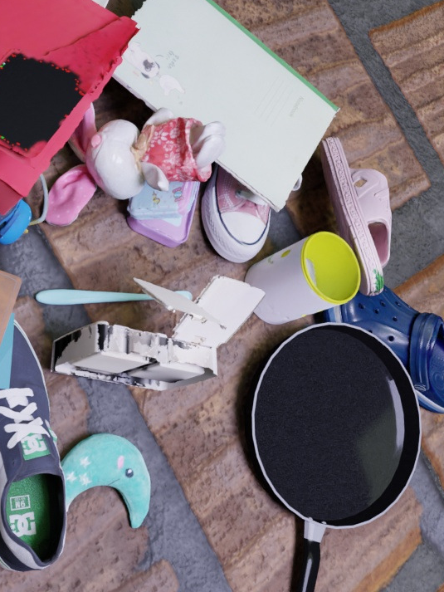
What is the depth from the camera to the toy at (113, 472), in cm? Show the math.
Edge pixels: (130, 442), (130, 526)
True span parallel to the image plane ≈ 8.1 cm
Apparent span = 526 - 442 = 84 px
Focal length ≈ 760 px
Distance = focal length × true span / apparent span = 760 × 8.1 / 84 = 73.3 cm
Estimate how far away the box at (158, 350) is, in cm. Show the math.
Edge pixels: (51, 369), (263, 293)
True span parallel to the image plane ≈ 21.0 cm
Apparent span = √((263 - 51)² + (369 - 293)²) = 225 px
Distance = focal length × true span / apparent span = 760 × 21.0 / 225 = 70.9 cm
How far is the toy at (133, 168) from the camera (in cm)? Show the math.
Edge pixels: (49, 191), (225, 134)
True span parallel to the image plane ≈ 18.8 cm
Apparent span = √((225 - 49)² + (191 - 134)²) = 185 px
Distance = focal length × true span / apparent span = 760 × 18.8 / 185 = 77.2 cm
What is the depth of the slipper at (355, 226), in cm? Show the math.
Edge pixels: (325, 138), (375, 295)
True span parallel to the image plane ≈ 19.8 cm
Apparent span = √((375 - 325)² + (295 - 138)²) = 165 px
Distance = focal length × true span / apparent span = 760 × 19.8 / 165 = 91.2 cm
